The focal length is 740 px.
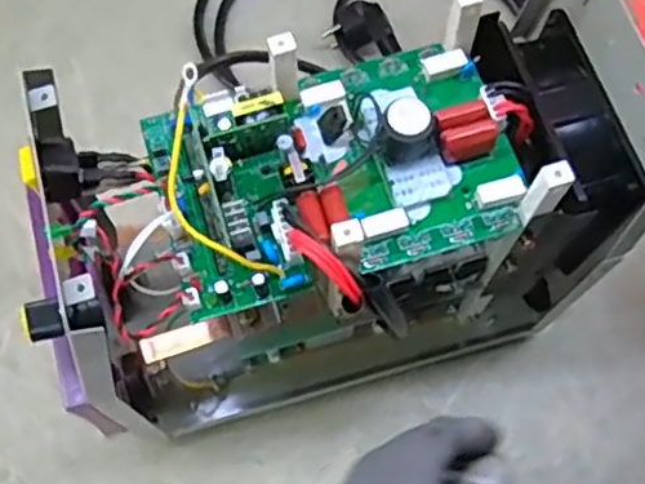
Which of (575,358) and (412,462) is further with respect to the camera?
(575,358)

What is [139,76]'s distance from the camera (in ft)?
1.99

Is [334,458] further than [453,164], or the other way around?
[334,458]

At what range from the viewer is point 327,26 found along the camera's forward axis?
2.102 ft

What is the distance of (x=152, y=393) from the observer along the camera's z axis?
48.2 centimetres

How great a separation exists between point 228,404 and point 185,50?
0.967ft

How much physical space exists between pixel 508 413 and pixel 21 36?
494mm

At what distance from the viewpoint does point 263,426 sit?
520mm

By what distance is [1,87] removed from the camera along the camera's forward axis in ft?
2.01

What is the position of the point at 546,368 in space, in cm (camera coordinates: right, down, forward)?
(16.5, 9.4, 54.5)

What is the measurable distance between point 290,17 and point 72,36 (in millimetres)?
184

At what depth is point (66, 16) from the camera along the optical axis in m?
0.64

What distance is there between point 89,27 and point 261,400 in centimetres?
34.8

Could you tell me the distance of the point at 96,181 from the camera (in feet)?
1.28

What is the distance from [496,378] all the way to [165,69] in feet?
1.17

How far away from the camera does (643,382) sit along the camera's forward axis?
54.1 cm

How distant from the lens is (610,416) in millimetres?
530

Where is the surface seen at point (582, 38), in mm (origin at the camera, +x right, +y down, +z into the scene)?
(138, -108, 401)

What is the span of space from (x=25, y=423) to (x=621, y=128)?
428 millimetres

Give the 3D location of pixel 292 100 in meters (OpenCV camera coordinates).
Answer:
(-0.016, -0.074, 0.391)
